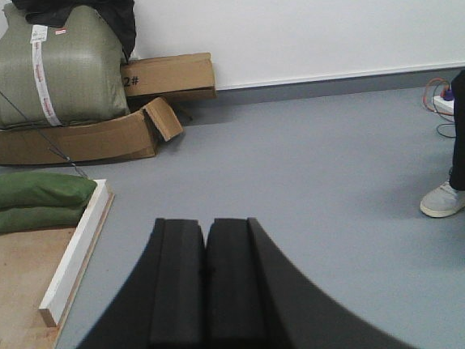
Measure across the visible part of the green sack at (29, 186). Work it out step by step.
Physical size ≈ 13.8 cm
Endpoints: (29, 171), (30, 205)
Size in the image = √((30 − 29)² + (205 − 171)²) = 34 px
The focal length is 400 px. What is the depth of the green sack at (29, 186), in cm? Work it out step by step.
Depth = focal length × physical size ÷ size in the image = 400 × 13.8 ÷ 34 = 162.4 cm
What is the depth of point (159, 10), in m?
2.204
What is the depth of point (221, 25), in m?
2.228
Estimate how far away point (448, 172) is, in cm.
162.1
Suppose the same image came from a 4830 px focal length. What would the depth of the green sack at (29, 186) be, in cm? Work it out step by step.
Depth = focal length × physical size ÷ size in the image = 4830 × 13.8 ÷ 34 = 1960.4 cm
